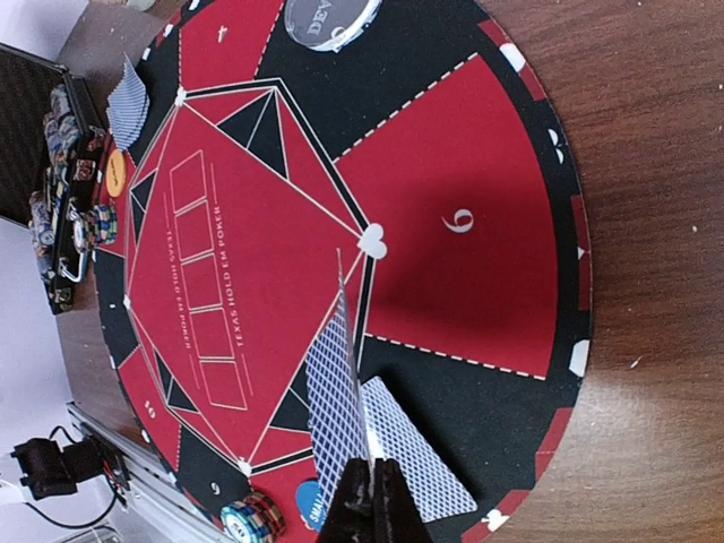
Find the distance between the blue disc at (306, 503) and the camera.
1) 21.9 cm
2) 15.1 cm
1
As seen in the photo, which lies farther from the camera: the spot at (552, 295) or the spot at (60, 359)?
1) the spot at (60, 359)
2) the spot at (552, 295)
1
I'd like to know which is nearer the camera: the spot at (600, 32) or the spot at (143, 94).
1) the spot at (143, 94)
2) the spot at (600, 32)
2
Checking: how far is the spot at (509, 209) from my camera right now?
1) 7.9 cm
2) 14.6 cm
2
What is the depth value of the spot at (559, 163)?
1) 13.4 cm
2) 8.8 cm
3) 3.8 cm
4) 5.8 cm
1
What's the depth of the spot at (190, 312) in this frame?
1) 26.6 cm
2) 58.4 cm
1
